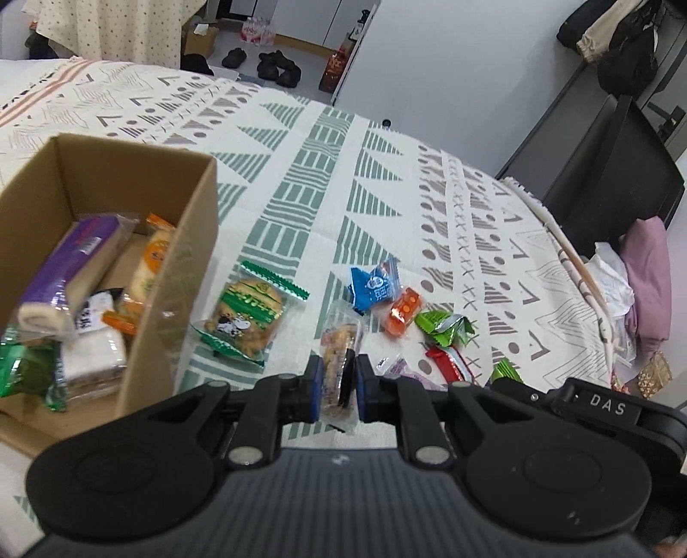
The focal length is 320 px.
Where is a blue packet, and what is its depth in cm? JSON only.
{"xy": [374, 288], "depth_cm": 27.4}
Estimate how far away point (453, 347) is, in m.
0.29
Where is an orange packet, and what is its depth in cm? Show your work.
Pixel: (402, 311)
Endpoints: (391, 306), (413, 321)
Apparent size = sqrt((413 - 391)**2 + (321 - 306)**2) = 27 px
Actual size ~ 2.4 cm
Distance = focal length * actual size / apparent size = 320 * 2.4 / 27 = 28.4 cm
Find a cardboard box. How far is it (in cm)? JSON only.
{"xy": [189, 241], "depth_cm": 16.7}
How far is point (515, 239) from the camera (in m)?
0.45
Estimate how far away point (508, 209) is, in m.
0.50
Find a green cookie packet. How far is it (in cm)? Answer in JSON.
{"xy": [247, 316], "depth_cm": 22.1}
